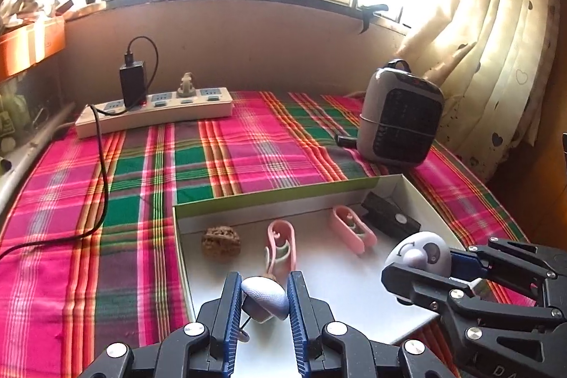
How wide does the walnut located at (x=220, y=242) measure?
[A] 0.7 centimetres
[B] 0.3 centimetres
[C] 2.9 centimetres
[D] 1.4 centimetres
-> C
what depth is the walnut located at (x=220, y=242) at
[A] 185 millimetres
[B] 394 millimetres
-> A
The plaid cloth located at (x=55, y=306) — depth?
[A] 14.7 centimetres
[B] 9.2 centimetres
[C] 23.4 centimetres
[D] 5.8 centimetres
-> A
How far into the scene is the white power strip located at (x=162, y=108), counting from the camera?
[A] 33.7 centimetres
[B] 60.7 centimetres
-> A
